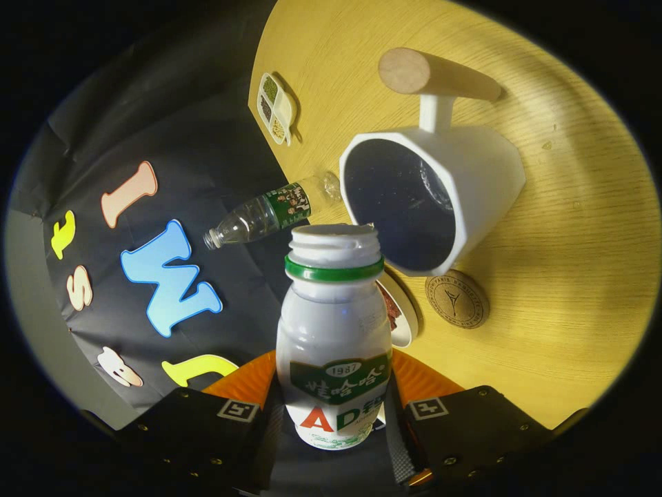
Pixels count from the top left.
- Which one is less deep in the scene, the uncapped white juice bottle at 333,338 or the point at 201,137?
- The uncapped white juice bottle at 333,338
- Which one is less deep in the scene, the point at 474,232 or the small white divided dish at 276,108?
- The point at 474,232
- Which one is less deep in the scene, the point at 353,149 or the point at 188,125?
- The point at 353,149
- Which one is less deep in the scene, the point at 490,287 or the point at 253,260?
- The point at 490,287
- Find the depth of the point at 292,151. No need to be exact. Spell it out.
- Forty-three centimetres
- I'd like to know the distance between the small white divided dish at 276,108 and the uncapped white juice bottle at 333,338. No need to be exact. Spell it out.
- Forty-five centimetres
